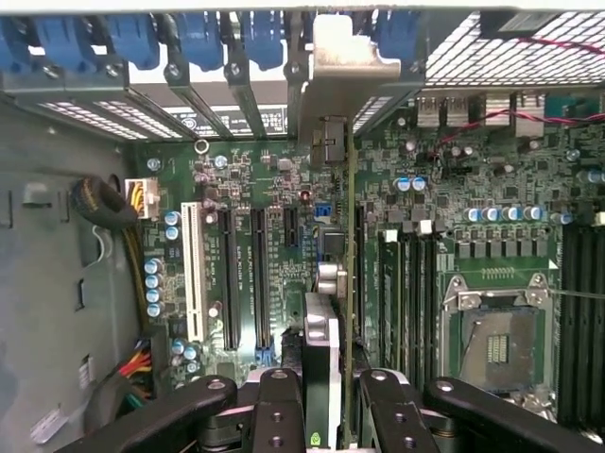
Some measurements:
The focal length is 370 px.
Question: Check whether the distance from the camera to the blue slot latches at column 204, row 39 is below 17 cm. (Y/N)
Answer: Y

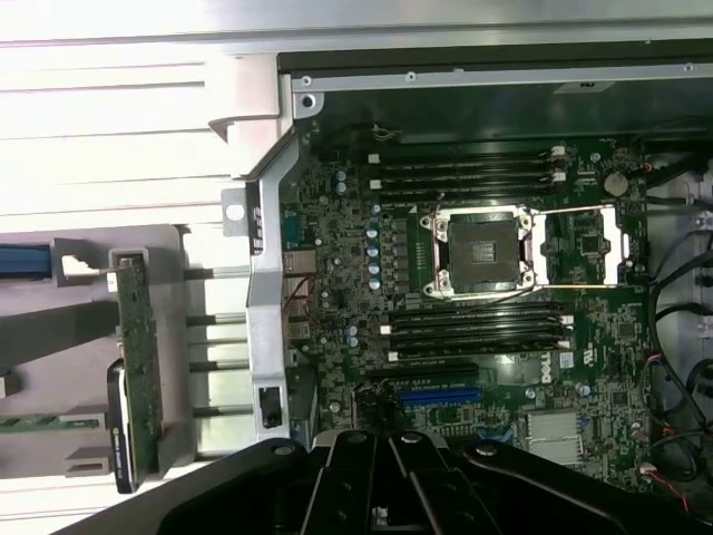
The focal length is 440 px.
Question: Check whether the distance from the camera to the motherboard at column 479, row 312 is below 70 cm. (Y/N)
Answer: Y

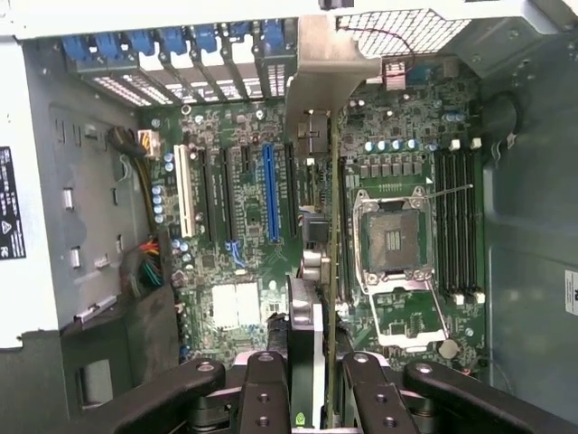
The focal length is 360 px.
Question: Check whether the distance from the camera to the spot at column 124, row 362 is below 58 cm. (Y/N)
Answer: Y

